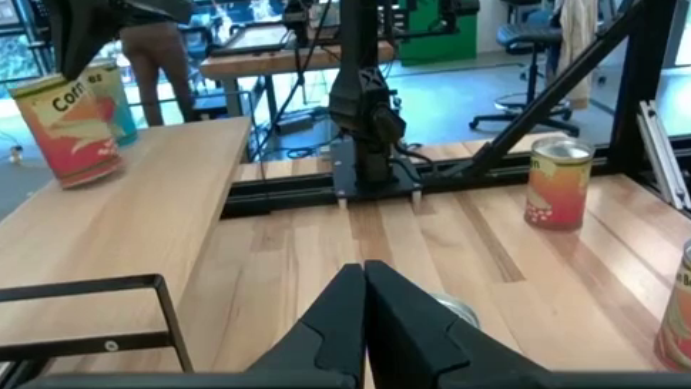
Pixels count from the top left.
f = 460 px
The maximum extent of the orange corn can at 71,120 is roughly 10.2 centimeters.
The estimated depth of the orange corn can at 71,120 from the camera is 42.0 centimeters.
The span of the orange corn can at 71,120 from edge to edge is 6.2 centimeters.
